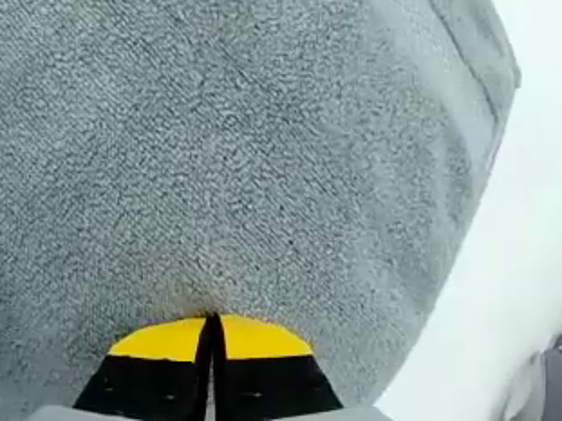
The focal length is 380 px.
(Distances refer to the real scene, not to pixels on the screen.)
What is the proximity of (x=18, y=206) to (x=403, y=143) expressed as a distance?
14.8 cm

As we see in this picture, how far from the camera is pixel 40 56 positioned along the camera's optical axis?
0.087 m

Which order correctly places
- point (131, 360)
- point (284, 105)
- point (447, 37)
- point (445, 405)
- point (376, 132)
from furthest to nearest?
point (445, 405), point (447, 37), point (376, 132), point (284, 105), point (131, 360)

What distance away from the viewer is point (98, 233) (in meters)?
0.101

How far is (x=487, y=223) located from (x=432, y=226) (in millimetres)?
63

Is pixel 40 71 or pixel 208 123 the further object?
pixel 208 123

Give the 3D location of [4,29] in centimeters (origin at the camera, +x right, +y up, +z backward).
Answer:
(-7.8, 5.1, -8.0)

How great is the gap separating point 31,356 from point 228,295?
67mm

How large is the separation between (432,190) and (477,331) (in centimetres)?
11.9

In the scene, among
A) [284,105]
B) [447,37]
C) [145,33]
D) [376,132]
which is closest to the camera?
[145,33]

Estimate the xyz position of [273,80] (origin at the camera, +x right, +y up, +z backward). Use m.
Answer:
(-0.002, 0.044, -0.125)

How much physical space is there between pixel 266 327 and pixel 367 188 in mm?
71

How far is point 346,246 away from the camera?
0.147m

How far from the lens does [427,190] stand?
171mm

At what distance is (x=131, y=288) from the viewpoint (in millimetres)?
107

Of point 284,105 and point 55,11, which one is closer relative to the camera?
point 55,11

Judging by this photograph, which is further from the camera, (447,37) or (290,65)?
(447,37)

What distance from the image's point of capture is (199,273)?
118 millimetres

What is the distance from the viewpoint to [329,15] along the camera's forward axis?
136 millimetres

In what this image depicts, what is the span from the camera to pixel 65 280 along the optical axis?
0.097 metres

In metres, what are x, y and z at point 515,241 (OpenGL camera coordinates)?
(0.171, -0.029, -0.238)

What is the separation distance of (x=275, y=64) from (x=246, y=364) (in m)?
0.095

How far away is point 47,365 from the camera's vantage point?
0.315 ft
